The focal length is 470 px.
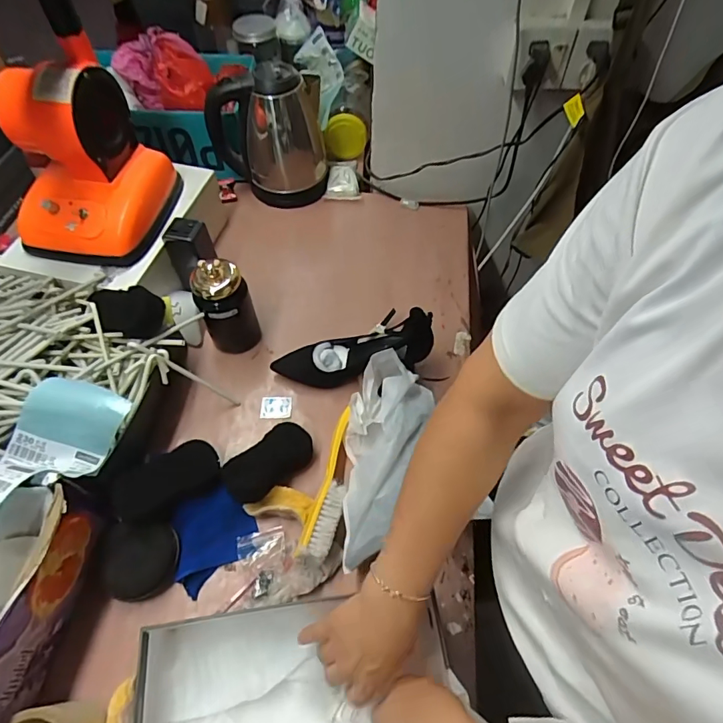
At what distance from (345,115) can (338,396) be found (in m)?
0.605

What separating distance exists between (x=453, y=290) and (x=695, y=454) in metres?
0.648

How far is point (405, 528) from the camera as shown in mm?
406

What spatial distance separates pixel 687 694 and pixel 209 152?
1.015 metres

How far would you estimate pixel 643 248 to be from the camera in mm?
239

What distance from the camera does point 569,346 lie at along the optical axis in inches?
12.58

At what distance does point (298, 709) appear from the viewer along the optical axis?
501mm

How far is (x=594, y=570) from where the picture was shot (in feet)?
0.943

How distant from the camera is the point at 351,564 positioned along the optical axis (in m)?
0.535

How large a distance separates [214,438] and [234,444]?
3.2 centimetres

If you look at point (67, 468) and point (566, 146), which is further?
point (566, 146)

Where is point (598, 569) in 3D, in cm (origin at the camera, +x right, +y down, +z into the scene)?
(14.5, 12.7, 28.5)

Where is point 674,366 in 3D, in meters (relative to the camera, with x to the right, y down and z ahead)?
(0.149, 0.002, 0.223)

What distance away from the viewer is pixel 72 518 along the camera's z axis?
1.676ft

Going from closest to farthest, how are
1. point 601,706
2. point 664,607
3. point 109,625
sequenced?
point 664,607 → point 601,706 → point 109,625

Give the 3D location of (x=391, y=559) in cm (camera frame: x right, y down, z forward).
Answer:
(2.6, 17.3, 40.8)

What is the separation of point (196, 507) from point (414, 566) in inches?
12.40

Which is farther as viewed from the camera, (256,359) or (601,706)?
(256,359)

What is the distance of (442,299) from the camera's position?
83.2 cm

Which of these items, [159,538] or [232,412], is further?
[232,412]

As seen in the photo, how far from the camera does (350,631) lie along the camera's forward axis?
1.451 ft

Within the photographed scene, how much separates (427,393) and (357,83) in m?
0.822

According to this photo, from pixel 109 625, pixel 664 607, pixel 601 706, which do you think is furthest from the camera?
pixel 109 625
